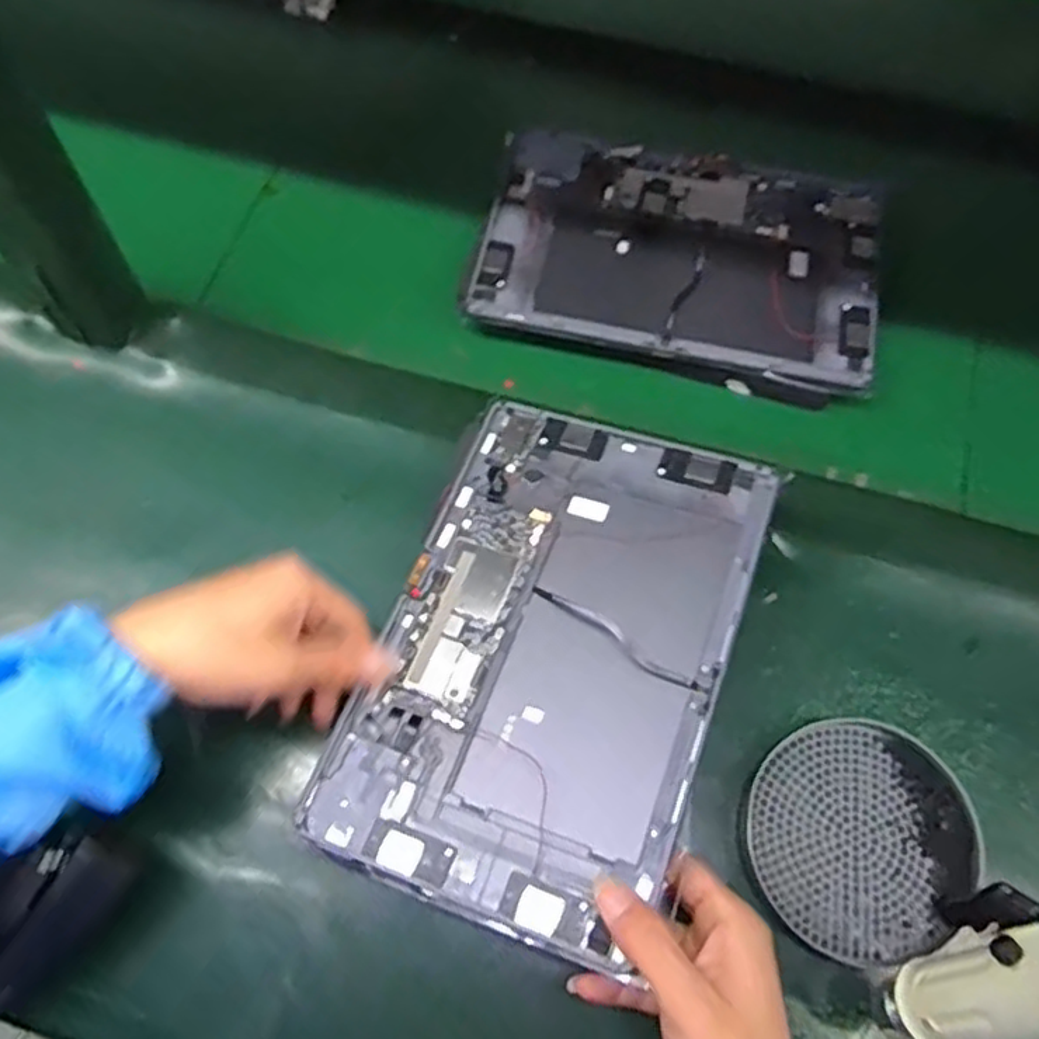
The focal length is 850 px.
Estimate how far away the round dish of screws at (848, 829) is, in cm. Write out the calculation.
Edge pixels: (862, 719), (862, 971)
Physical size ≈ 12.8 cm
Size in the image = 971 − 719 = 252 px
Depth = focal length × physical size ÷ size in the image = 850 × 12.8 ÷ 252 = 43.2 cm
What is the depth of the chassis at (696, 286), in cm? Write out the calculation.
Edge pixels: (483, 231), (879, 310)
Physical size ≈ 27.0 cm
Size in the image = √((879 − 483)² + (310 − 231)²) = 404 px
Depth = focal length × physical size ÷ size in the image = 850 × 27.0 ÷ 404 = 56.8 cm
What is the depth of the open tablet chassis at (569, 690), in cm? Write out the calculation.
Edge pixels: (653, 438), (463, 920)
Physical size ≈ 26.0 cm
Size in the image = √((653 − 463)² + (920 − 438)²) = 518 px
Depth = focal length × physical size ÷ size in the image = 850 × 26.0 ÷ 518 = 42.7 cm
